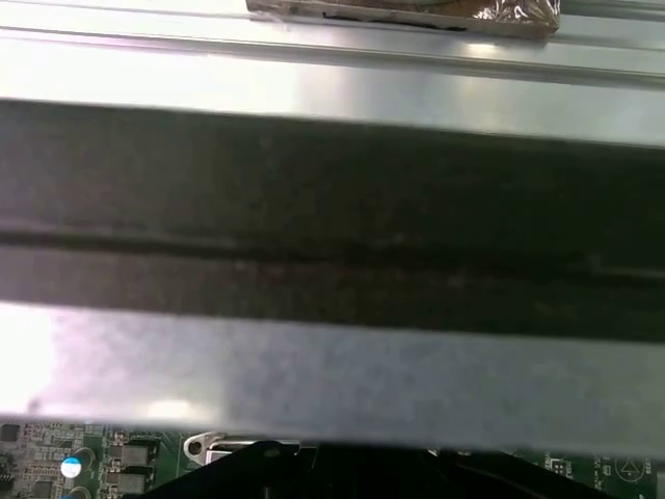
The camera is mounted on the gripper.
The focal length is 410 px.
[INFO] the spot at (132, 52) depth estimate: 0.21 m
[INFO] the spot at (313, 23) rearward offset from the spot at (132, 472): 0.05 m
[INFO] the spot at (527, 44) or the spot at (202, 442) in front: the spot at (202, 442)
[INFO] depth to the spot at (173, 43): 0.21 m
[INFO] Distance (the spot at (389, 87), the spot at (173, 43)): 0.11 m
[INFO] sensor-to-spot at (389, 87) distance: 0.21 m
